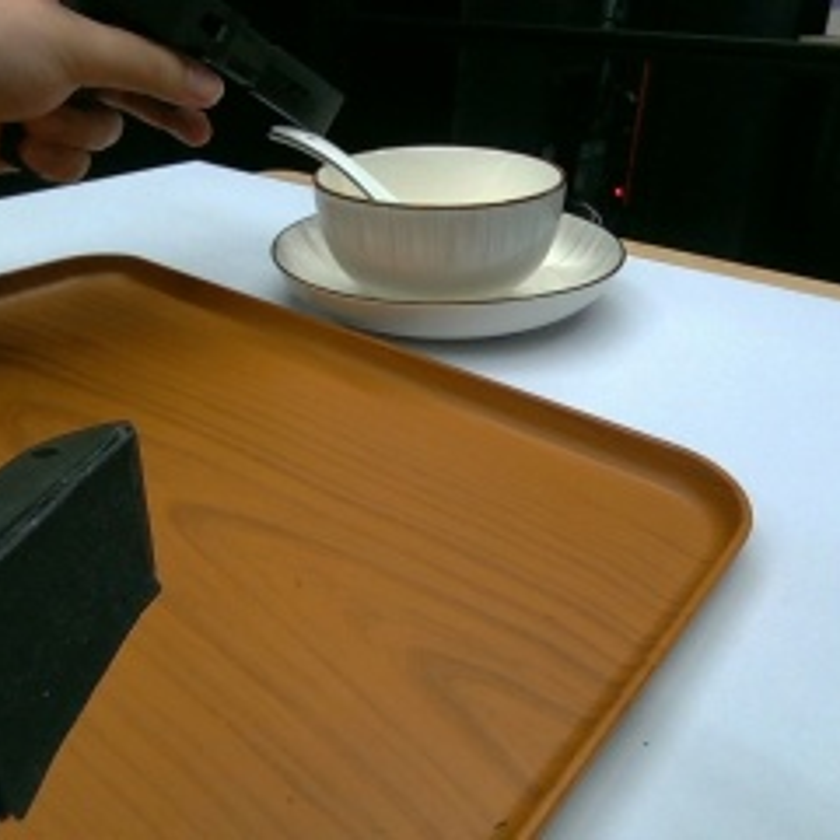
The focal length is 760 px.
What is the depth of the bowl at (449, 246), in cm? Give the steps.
Real span ≈ 10.6 cm
Opposite edges: (320, 224), (558, 224)
Span in the image = 558 - 320 = 238 px
Distance = focal length * real span / span in the image = 760 * 10.6 / 238 = 33.8 cm
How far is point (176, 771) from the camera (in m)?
0.162
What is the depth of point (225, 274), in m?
0.436
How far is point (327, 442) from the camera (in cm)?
27.7
